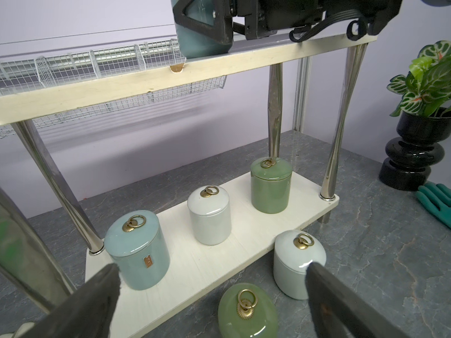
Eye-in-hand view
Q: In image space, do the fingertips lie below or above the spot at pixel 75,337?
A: The fingertips appear above the spot at pixel 75,337 in the 2D image.
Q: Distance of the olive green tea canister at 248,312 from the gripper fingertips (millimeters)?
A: 189 millimeters from the fingertips.
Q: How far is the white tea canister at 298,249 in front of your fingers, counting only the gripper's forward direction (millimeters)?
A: 146 millimeters along the approach axis.
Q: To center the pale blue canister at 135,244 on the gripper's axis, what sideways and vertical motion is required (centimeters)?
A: The gripper should go 10.1 centimeters left and 12.2 centimeters down.
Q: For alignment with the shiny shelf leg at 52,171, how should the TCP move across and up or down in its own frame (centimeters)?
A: Aligning the claw with the shiny shelf leg at 52,171 in the gripper frame takes 23.3 centimeters left and 4.6 centimeters down.
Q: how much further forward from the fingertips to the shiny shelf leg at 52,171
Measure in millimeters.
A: About 188 millimeters along the axis.
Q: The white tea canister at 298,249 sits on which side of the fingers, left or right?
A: Should be right.
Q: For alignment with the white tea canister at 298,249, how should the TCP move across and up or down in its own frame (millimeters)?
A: You'd move 140 millimeters right and 151 millimeters down.
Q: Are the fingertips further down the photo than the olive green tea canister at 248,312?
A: No.
